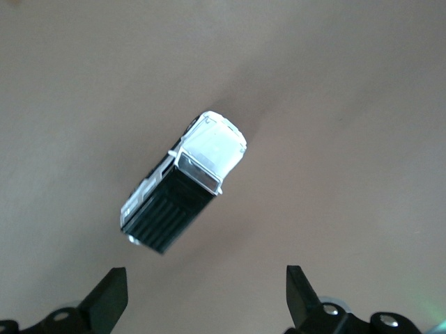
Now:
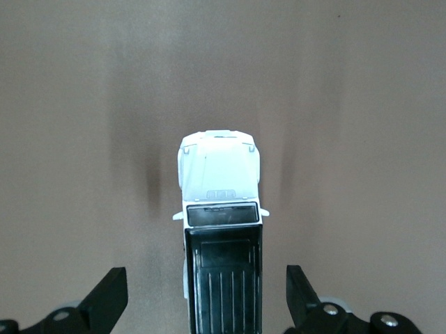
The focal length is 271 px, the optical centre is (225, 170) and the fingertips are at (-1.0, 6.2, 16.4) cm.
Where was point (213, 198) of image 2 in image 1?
[199, 160]
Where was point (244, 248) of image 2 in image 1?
[196, 199]
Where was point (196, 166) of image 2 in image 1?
[205, 134]
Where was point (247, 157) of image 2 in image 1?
[236, 153]
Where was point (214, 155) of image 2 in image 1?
[220, 136]
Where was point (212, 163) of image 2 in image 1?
[215, 140]
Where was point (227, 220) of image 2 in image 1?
[199, 178]
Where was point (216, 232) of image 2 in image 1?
[189, 179]
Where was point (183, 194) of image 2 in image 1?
[184, 144]
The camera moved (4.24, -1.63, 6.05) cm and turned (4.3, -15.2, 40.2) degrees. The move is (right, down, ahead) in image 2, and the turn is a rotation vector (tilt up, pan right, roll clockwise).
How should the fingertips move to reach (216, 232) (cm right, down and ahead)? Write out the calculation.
Same point in image 1: (189, 179)
Lens distortion: small
With the camera's turn undone = (189, 179) rotated by (-4.3, 15.2, -40.2) degrees = (277, 195)
Disparity in x = 277 - 216 = 61 px
Pixels from centre = 277 - 225 = 52 px
Depth = (focal length * move right - pixels from centre * move ahead) / disparity = (271 * 4.24 - 52 * 6.05) / 61 = (1149.04 - 314.6) / 61 = 834.44 / 61 = 13.7 cm
Right of the camera = (x - centre x) * depth / focal length = (216 - 225) * 13.7 / 271 = -0.5 cm
Down from the camera = (y - centre y) * depth / focal length = (232 - 170) * 13.7 / 271 = 3.1 cm
From the fingertips = (right, down, depth) - fingertips = (-0.5, 3.1, 13.7) - (-1.0, 6.2, 16.4) = (0.5, -3.1, -2.7) cm
Between the fingers? no
